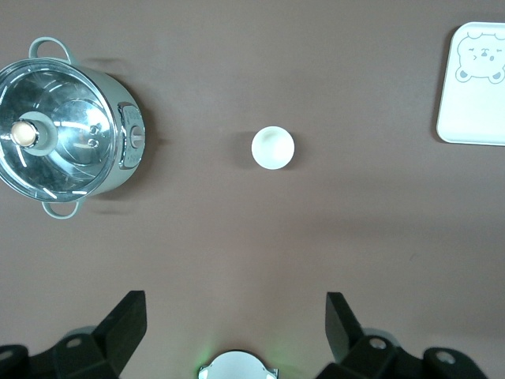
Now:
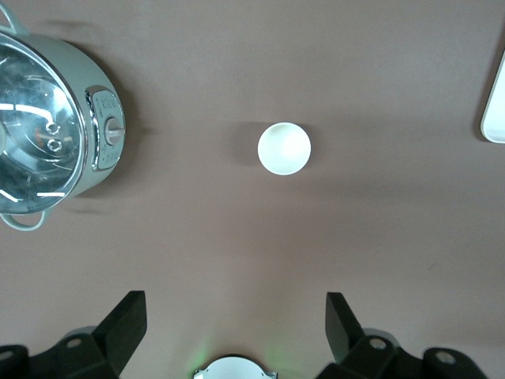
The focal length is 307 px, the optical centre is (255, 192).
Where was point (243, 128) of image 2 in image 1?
[241, 137]
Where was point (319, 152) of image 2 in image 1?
[304, 153]
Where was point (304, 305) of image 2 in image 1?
[299, 298]
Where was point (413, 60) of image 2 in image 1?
[375, 79]
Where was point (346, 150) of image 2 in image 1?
[327, 153]
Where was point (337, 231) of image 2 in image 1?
[324, 225]
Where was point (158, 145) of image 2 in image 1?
[171, 153]
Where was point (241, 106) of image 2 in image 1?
[239, 120]
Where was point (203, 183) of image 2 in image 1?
[208, 185]
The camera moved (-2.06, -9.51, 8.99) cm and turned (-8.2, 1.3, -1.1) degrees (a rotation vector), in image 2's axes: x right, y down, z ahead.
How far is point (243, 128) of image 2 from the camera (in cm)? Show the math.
In image 1: (241, 137)
Lens distortion: small
Without the rotation = (241, 137) rotated by (8.2, -1.3, 1.1) degrees = (235, 90)
Disparity in y = 90 − 128 = -38 px
Pixels from centre = 90 − 192 = -102 px
Depth = (focal length × move down − pixels from centre × move ahead) ÷ disparity = (307 × (-9.51) − (-102) × 8.99) ÷ (-38) = (-2919.57 − (-916.98)) ÷ (-38) = -2002.59 ÷ (-38) = 52.7 cm
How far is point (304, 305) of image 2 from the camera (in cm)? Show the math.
In image 1: (299, 298)
Lens distortion: small
Without the rotation = (299, 298) rotated by (8.2, -1.3, 1.1) degrees = (289, 251)
Disparity in y = 251 − 305 = -54 px
Pixels from centre = 251 − 192 = 59 px
Depth = (focal length × move down − pixels from centre × move ahead) ÷ disparity = (307 × (-9.51) − 59 × 8.99) ÷ (-54) = (-2919.57 − 530.41) ÷ (-54) = -3449.98 ÷ (-54) = 63.9 cm
